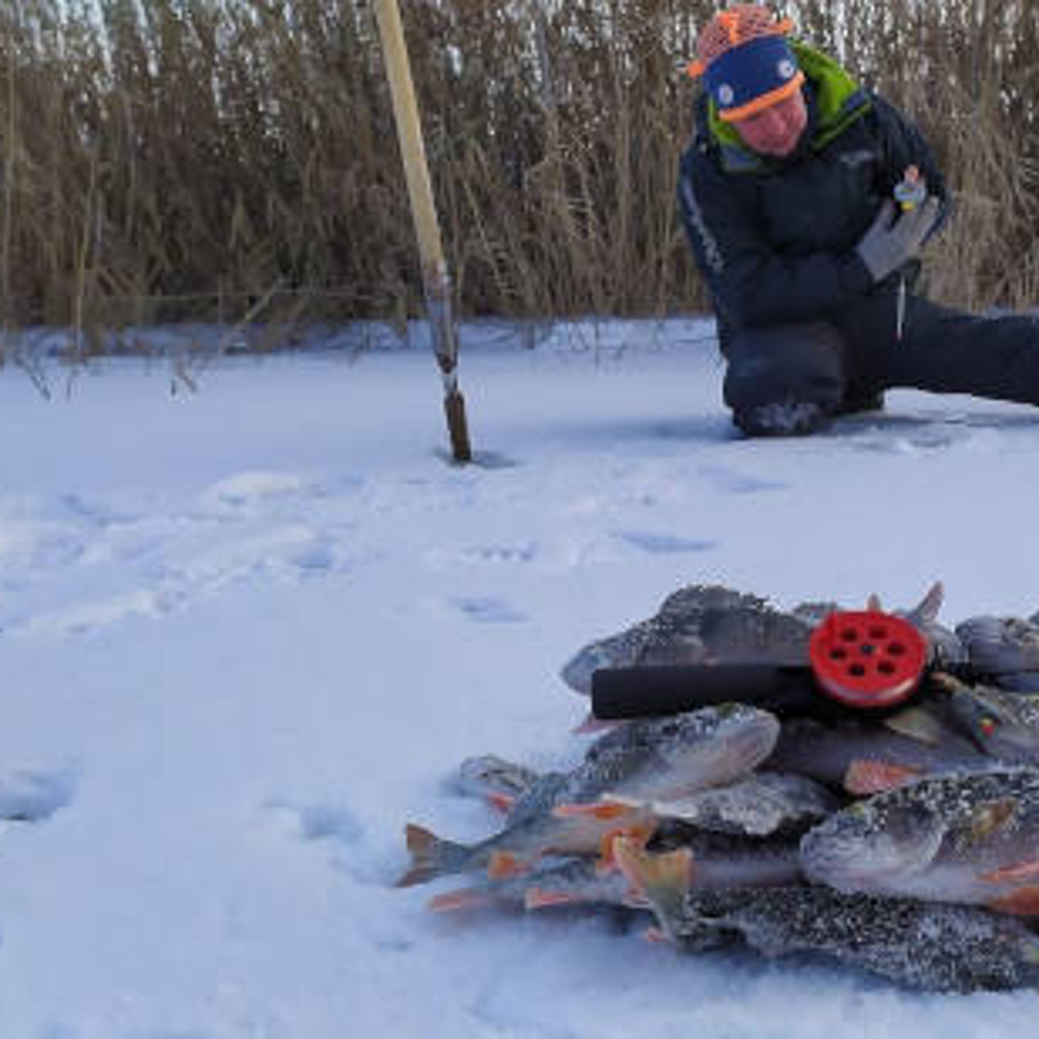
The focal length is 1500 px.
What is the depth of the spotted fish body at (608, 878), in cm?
120.7
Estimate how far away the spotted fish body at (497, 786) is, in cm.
155.1
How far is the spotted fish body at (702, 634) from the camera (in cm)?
148.4
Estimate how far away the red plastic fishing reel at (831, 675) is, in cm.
133.0
